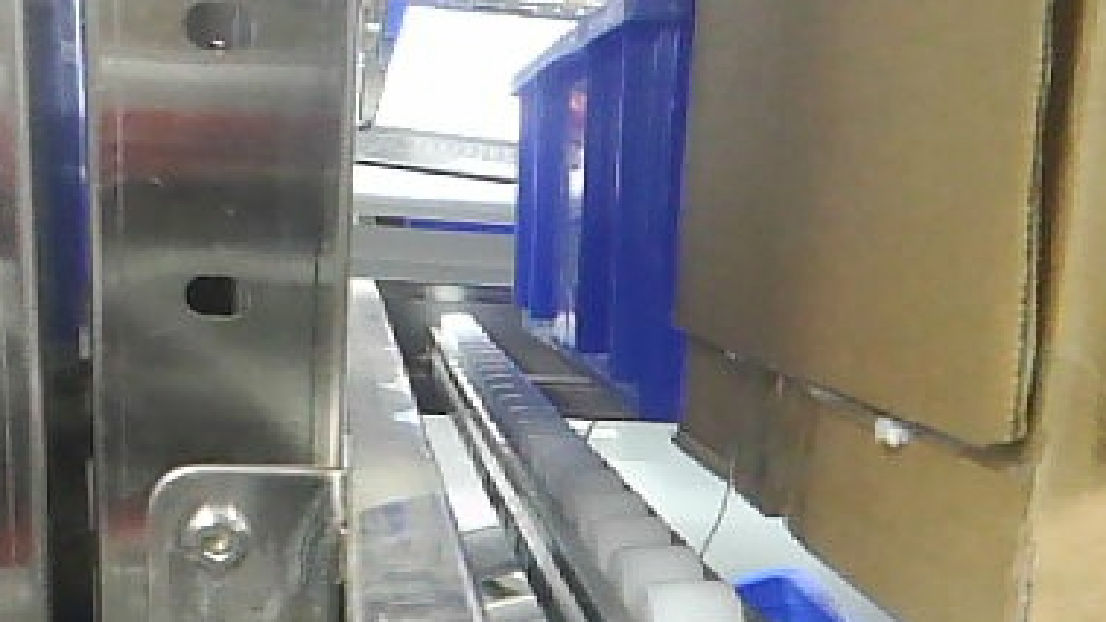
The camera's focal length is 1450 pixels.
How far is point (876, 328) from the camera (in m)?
0.347
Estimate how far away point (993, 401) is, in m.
0.286
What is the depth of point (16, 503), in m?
0.280
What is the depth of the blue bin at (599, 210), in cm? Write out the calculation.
Physical span ≈ 17.7 cm
Edges: (594, 370), (606, 8)
Span in the image = √((606 − 594)² + (370 − 8)²) = 362 px
Distance = focal length × physical span ÷ span in the image = 1450 × 17.7 ÷ 362 = 70.9 cm
